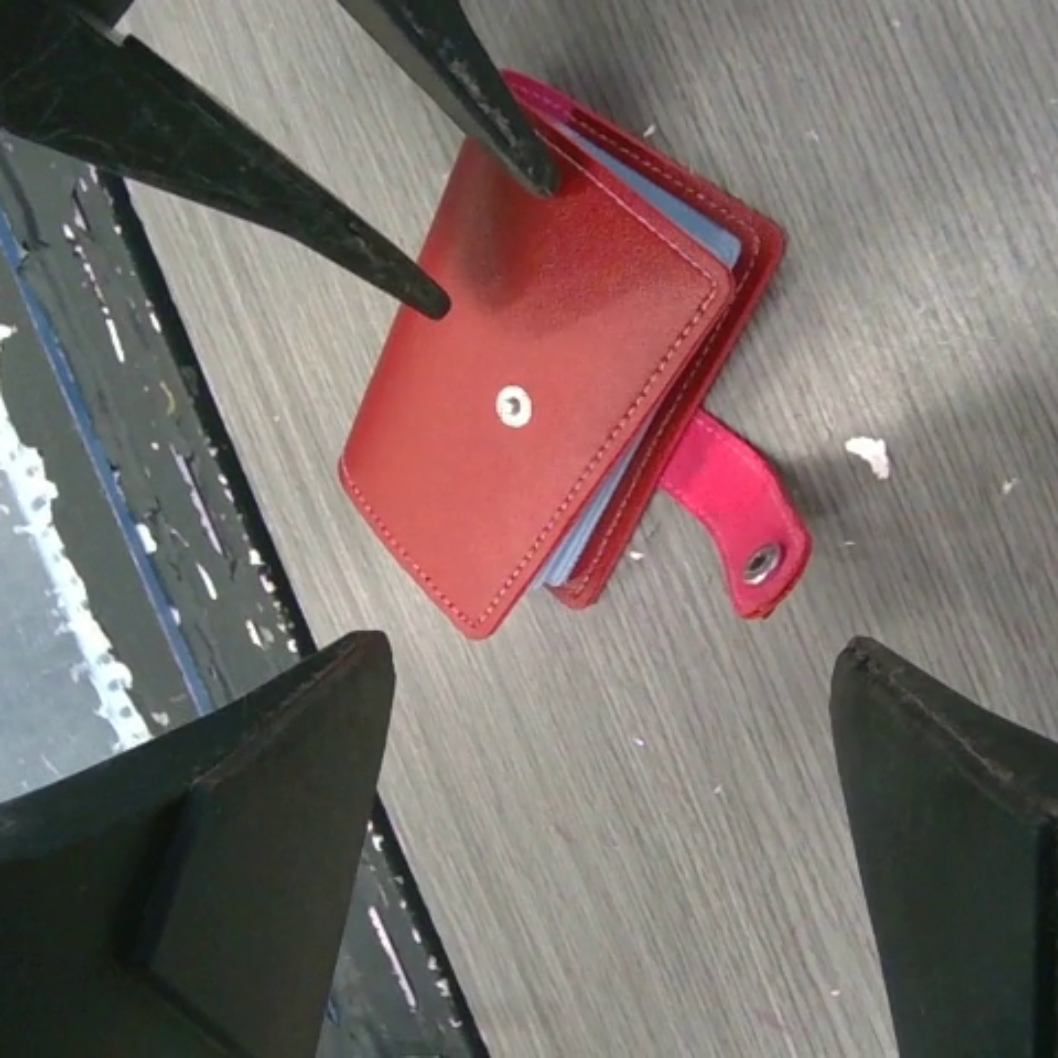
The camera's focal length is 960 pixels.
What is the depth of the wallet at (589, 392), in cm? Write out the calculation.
Physical size ~ 9.2 cm
Endpoints: (396, 316), (766, 462)
Apparent size = sqrt((766 - 396)**2 + (462 - 316)**2) = 398 px
Depth = focal length * physical size / apparent size = 960 * 9.2 / 398 = 22.2 cm
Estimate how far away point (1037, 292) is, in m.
0.170
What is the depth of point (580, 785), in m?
0.258
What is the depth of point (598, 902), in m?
0.265
